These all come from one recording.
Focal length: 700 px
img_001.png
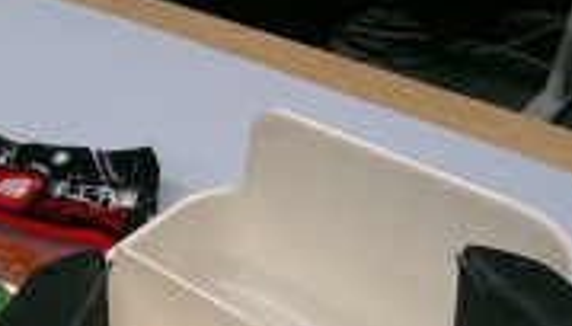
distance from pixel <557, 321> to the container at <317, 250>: 194 mm
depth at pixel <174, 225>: 268 mm
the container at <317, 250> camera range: 269 mm
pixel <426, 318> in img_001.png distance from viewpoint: 253 mm
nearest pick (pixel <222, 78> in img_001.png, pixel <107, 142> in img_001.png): pixel <107, 142> in img_001.png
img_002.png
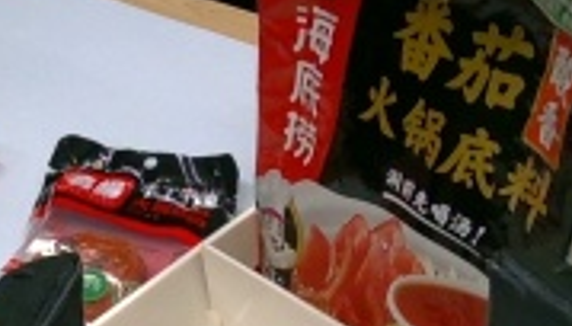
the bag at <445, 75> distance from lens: 210 mm
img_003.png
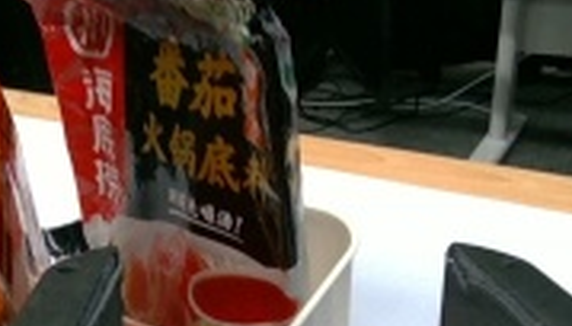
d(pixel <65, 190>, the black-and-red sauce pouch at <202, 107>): 297 mm
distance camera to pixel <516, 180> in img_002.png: 199 mm
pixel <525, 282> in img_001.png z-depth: 88 mm
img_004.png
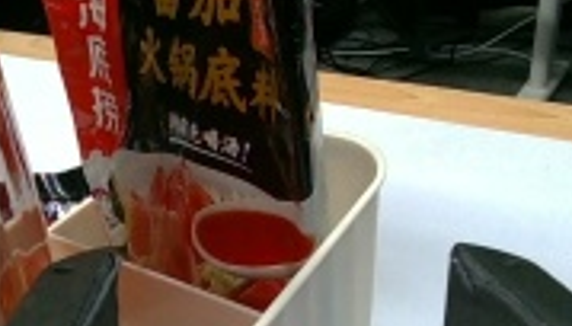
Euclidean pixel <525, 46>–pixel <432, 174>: 1763 mm
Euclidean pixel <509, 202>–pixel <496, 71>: 1650 mm
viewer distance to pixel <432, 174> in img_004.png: 393 mm
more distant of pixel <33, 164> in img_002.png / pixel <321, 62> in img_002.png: pixel <33, 164> in img_002.png
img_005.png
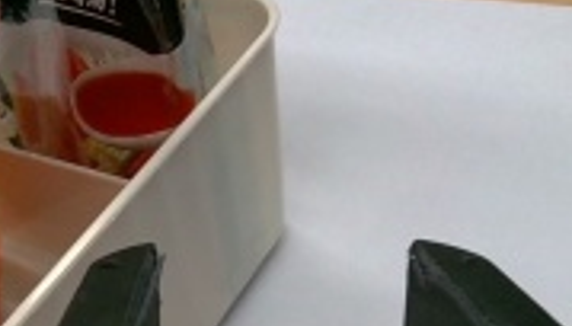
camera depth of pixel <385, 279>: 253 mm
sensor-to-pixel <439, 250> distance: 97 mm
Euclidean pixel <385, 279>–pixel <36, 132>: 138 mm
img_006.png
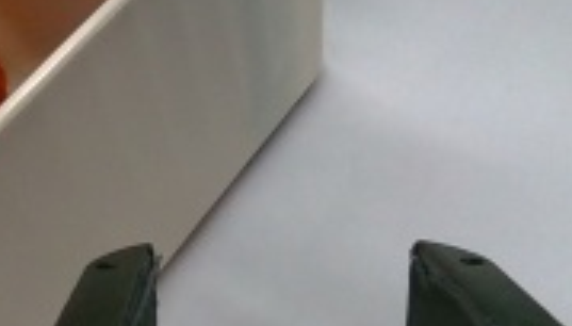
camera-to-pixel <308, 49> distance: 227 mm
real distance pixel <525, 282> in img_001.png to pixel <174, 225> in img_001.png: 195 mm
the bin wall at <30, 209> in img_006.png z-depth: 135 mm
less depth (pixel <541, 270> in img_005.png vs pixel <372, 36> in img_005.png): pixel <541, 270> in img_005.png
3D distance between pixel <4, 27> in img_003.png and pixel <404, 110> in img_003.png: 1125 mm
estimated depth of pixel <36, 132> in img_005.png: 251 mm
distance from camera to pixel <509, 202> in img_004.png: 367 mm
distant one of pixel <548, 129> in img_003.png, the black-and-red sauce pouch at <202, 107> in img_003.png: pixel <548, 129> in img_003.png
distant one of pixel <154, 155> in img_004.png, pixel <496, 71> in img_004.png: pixel <496, 71> in img_004.png
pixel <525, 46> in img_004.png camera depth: 2029 mm
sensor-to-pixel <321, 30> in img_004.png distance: 2165 mm
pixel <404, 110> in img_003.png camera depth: 2109 mm
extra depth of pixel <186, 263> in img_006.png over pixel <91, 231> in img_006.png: 49 mm
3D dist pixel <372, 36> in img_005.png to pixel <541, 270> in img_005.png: 171 mm
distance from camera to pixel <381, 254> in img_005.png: 262 mm
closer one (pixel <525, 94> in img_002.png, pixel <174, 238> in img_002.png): pixel <525, 94> in img_002.png
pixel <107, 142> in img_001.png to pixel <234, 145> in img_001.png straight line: 73 mm
